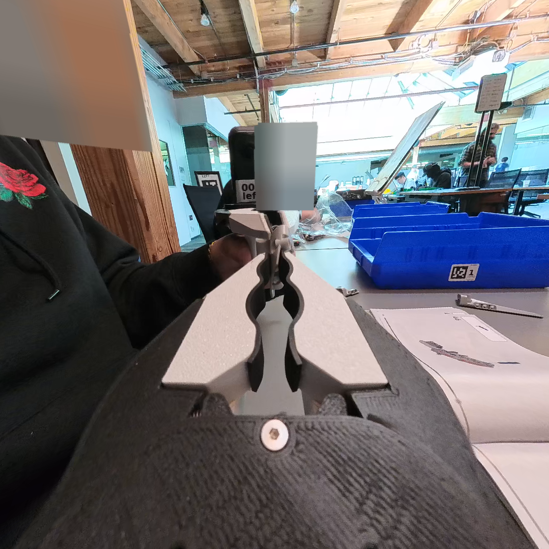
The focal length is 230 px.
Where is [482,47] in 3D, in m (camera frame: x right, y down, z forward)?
(3.309, -3.609, 3.664)

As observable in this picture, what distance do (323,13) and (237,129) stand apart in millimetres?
5045

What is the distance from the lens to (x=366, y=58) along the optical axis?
4206 millimetres

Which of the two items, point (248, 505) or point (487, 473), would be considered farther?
point (487, 473)

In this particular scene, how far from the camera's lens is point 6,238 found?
208 mm

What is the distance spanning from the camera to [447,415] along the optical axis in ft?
0.187

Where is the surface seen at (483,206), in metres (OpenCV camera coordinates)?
(2.620, -0.858, 2.886)

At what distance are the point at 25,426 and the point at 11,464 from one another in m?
0.020

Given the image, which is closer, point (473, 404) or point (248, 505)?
point (248, 505)

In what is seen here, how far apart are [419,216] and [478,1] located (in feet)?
18.384

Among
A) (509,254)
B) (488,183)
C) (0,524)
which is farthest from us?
(488,183)

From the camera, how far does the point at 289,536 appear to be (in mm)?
38

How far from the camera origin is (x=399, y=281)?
39.6 centimetres

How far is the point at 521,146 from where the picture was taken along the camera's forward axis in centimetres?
474.4

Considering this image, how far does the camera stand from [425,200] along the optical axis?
3.229 metres

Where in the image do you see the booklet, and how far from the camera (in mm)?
(445,356), 227 mm

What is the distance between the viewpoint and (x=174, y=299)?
313mm

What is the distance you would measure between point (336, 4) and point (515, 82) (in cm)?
419.1
